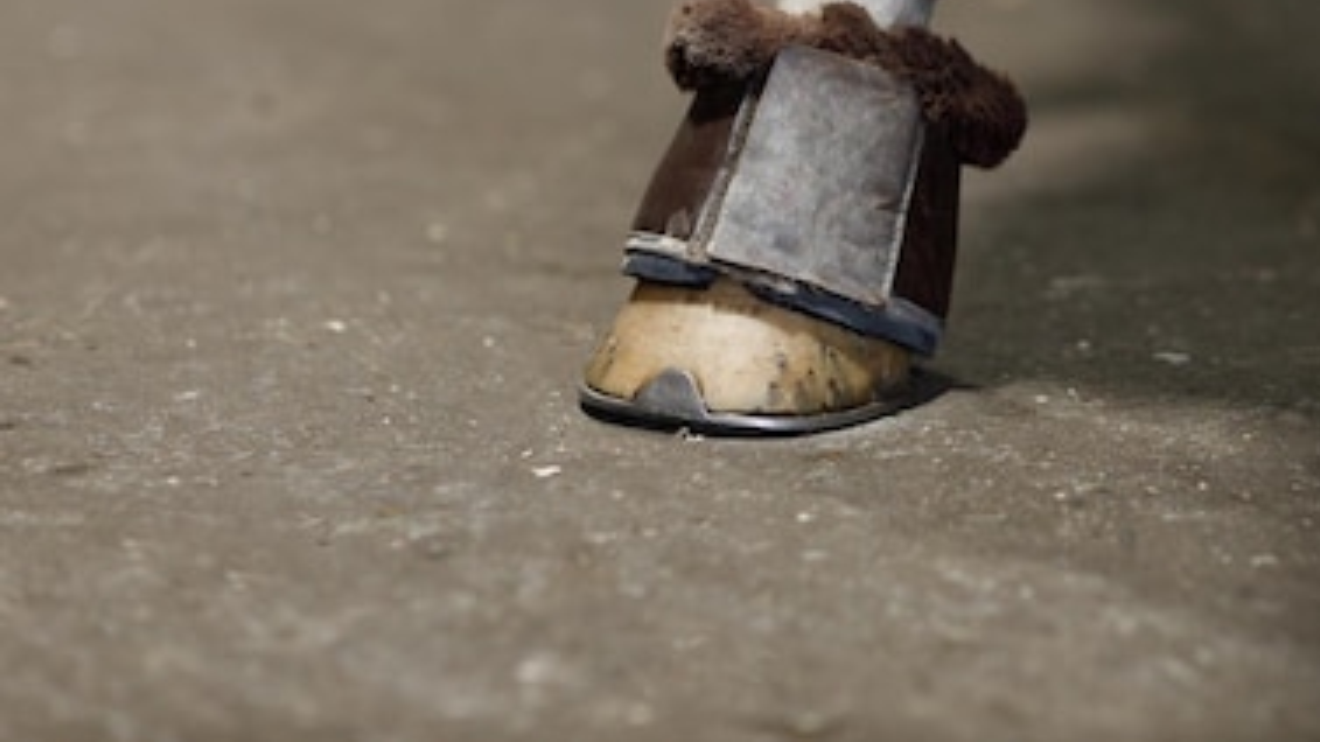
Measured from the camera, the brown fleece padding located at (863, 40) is one hundred ninety-eight centimetres away.
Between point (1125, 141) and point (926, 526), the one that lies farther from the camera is point (1125, 141).
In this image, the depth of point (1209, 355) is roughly two hundred nine centimetres.
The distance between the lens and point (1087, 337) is two hundred twelve centimetres.
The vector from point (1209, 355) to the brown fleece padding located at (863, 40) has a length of twenty-three centimetres.
